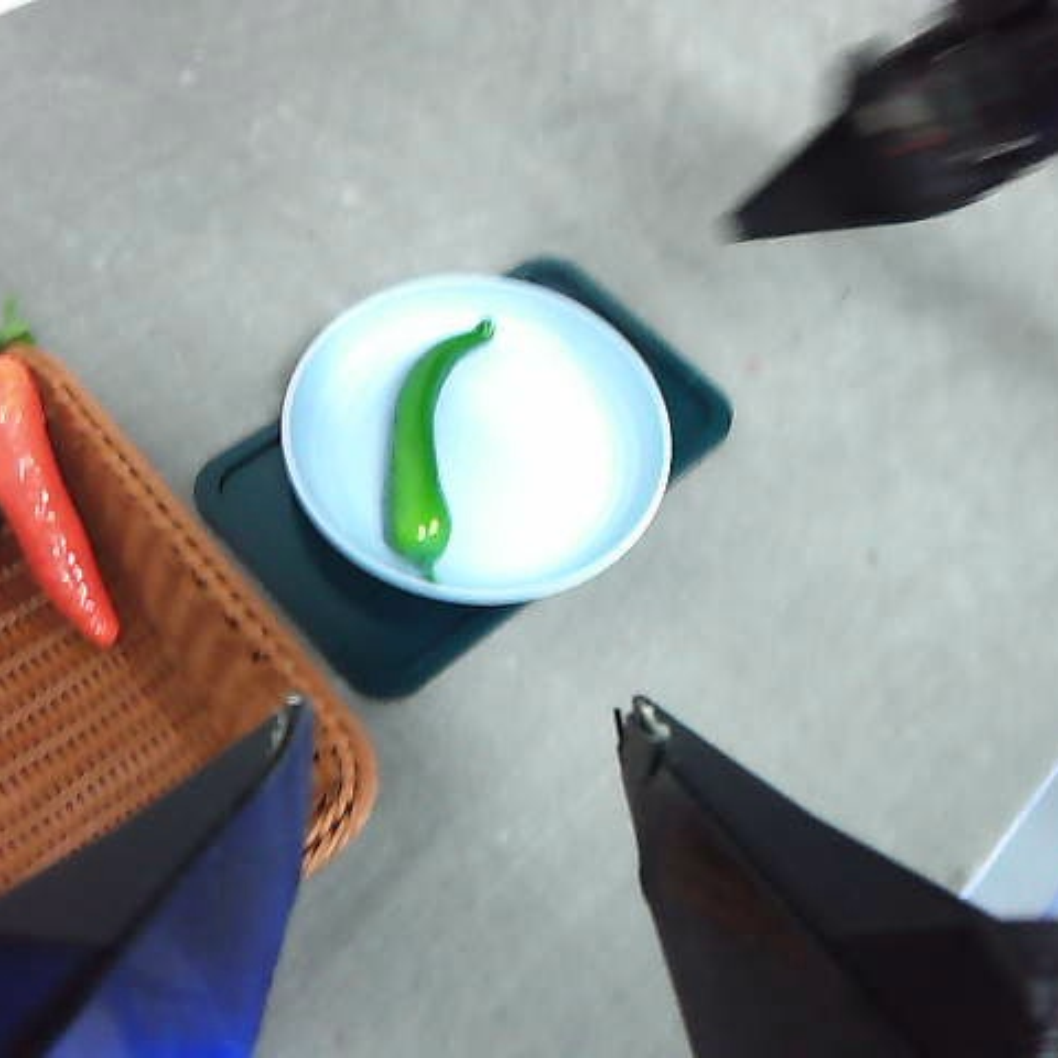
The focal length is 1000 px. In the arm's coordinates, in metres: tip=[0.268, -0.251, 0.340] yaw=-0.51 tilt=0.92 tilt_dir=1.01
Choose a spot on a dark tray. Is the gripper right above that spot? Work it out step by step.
Dark tray: pixel (389, 638)
Going straight down, the gripper lands at: (429, 1019)
Gap right in the image: about -0.022 m
Gap up in the image: about 0.164 m
Image right, in the arm's axes = (cos(yaw), sin(yaw)) = (cos(-0.51), sin(-0.51)) = (0.873, -0.488)
Image up, in the arm's axes = (-sin(yaw), cos(yaw)) = (0.488, 0.873)
Move = gap right * image right + gap up * image up = -0.022 * (0.873, -0.488) + 0.164 * (0.488, 0.873) = (0.061, 0.154) m
Target = tip + move = (0.268, -0.251) + (0.061, 0.154) = (0.329, -0.097) m
Length of the move = sqrt(0.061^2 + 0.154^2) = 0.166 m
Lined up (within 0.02 m)? 0.166 >= 0.02, so no
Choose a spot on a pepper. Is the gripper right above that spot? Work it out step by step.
Pepper: pixel (417, 512)
Going straight down, the gripper lands at: (429, 1019)
Gap right in the image: about -0.009 m
Gap up in the image: about 0.222 m
Image right, in the arm's axes = (cos(yaw), sin(yaw)) = (cos(-0.51), sin(-0.51)) = (0.873, -0.488)
Image up, in the arm's axes = (-sin(yaw), cos(yaw)) = (0.488, 0.873)
Move = gap right * image right + gap up * image up = -0.009 * (0.873, -0.488) + 0.222 * (0.488, 0.873) = (0.100, 0.198) m
Target = tip + move = (0.268, -0.251) + (0.100, 0.198) = (0.368, -0.053) m
Length of the move = sqrt(0.100^2 + 0.198^2) = 0.222 m
Lined up (within 0.02 m)? 0.222 >= 0.02, so no
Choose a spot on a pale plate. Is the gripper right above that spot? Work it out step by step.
Pale plate: pixel (549, 419)
Going straight down, the gripper lands at: (429, 1019)
Gap right in the image: about 0.062 m
Gap up in the image: about 0.298 m
Image right, in the arm's axes = (cos(yaw), sin(yaw)) = (cos(-0.51), sin(-0.51)) = (0.873, -0.488)
Image up, in the arm's axes = (-sin(yaw), cos(yaw)) = (0.488, 0.873)
Move = gap right * image right + gap up * image up = 0.062 * (0.873, -0.488) + 0.298 * (0.488, 0.873) = (0.200, 0.230) m
Target = tip + move = (0.268, -0.251) + (0.200, 0.230) = (0.468, -0.021) m
Length of the move = sqrt(0.200^2 + 0.230^2) = 0.305 m
Lined up (within 0.02 m)? 0.305 >= 0.02, so no
